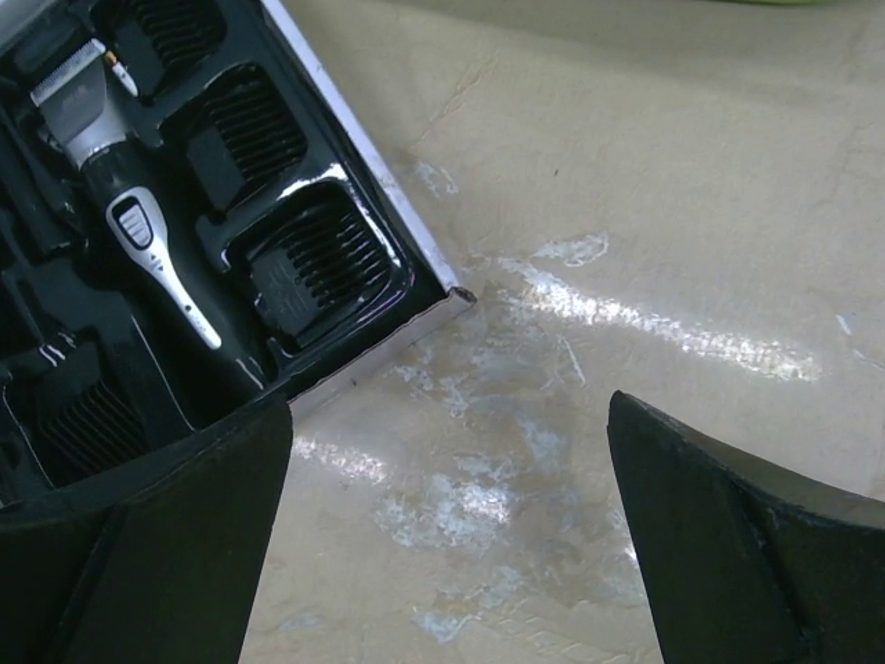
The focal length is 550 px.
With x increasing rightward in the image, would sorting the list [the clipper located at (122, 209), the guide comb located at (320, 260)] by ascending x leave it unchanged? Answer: Yes.
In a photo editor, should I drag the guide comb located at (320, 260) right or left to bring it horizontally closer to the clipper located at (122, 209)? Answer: Left.
